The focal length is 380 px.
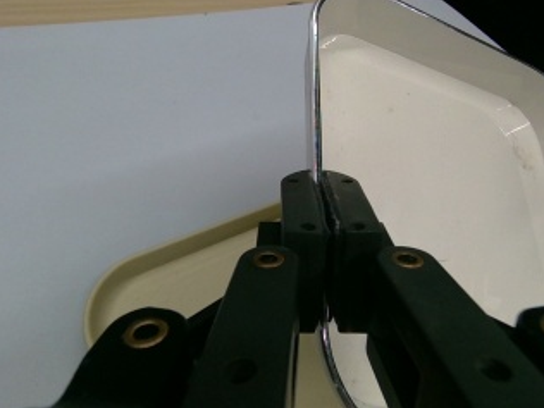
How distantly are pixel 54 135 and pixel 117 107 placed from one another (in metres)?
0.046

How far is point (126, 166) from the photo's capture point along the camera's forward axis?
0.800ft

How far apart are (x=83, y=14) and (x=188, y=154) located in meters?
0.168

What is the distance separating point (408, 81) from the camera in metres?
0.193

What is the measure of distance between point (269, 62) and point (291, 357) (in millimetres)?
327

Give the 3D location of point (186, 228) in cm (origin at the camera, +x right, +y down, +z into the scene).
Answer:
(-5.1, 1.5, 23.0)

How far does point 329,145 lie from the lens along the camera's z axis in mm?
162

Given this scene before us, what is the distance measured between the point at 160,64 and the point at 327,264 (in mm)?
273

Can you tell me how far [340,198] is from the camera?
9.4 centimetres

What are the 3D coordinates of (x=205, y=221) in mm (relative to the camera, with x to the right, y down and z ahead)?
(-41, 11, 235)

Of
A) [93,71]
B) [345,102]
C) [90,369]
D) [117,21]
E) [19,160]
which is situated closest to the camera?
[90,369]

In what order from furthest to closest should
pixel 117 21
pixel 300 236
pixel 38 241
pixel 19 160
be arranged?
pixel 117 21, pixel 19 160, pixel 38 241, pixel 300 236

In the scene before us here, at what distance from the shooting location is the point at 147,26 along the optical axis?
0.329m

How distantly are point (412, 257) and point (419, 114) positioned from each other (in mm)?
133

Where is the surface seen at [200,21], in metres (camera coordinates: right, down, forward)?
(-0.067, -0.171, 0.353)

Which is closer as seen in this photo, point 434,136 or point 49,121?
point 434,136

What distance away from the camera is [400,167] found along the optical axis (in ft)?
0.555

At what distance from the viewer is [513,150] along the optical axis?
0.201 metres

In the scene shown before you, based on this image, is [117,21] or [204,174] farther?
[117,21]

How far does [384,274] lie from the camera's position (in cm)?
6.9

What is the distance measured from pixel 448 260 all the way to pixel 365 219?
102 millimetres

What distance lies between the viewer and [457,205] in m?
0.174

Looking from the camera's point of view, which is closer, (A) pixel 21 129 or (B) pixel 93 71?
(A) pixel 21 129
